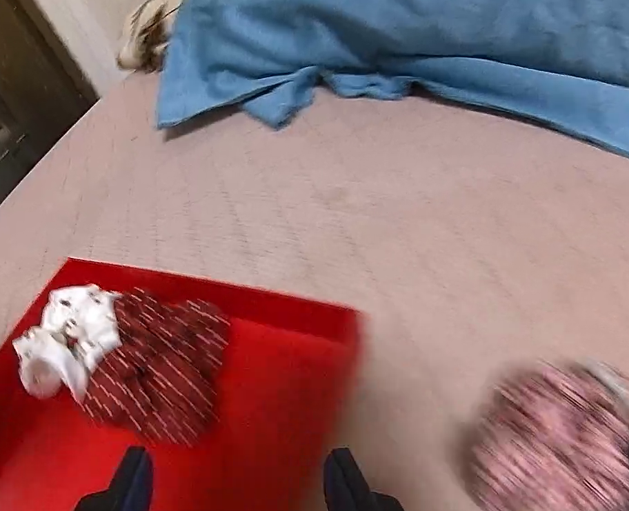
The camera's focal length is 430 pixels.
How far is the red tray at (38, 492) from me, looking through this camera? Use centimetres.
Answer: 18.5 cm
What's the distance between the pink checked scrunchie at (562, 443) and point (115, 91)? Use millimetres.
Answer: 806 mm
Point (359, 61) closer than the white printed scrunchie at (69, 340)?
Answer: no
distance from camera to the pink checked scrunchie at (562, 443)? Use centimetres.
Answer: 13.9 cm
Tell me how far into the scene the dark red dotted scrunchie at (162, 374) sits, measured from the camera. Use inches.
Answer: 7.9 in
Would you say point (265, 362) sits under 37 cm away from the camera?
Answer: yes
